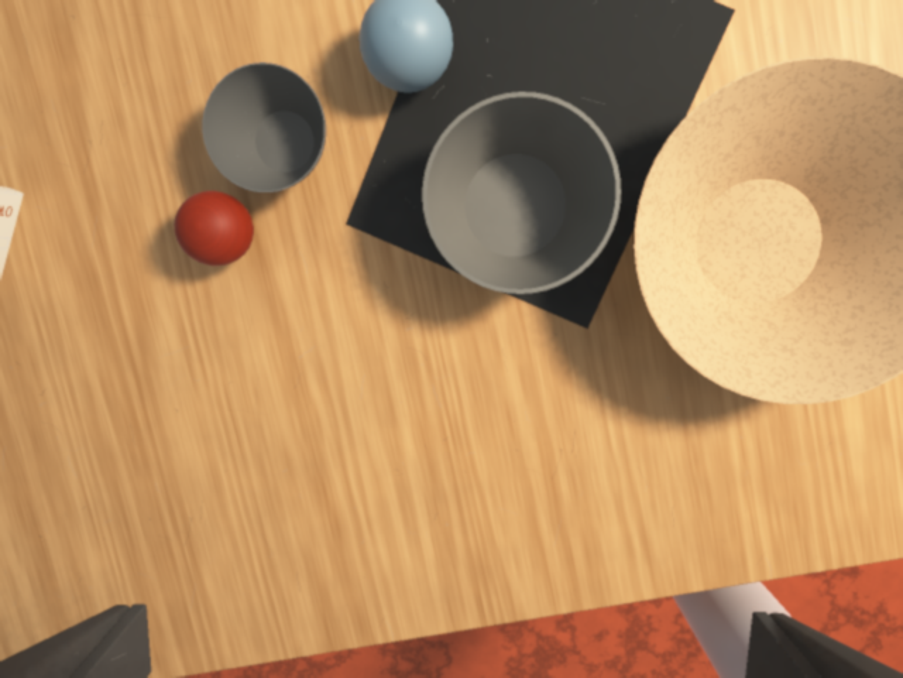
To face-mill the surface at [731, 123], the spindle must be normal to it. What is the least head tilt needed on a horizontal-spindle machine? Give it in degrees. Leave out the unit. 42
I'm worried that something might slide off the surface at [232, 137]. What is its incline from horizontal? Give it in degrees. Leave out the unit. 62
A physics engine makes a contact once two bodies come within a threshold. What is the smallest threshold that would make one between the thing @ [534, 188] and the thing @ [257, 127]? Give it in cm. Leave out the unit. 8.1
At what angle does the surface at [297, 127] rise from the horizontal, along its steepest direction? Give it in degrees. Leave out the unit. 0
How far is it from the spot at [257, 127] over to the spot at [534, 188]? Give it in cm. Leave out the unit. 22.4
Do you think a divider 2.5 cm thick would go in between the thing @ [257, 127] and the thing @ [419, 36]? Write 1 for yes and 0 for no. 1
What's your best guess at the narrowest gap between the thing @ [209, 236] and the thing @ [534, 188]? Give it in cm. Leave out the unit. 14.1
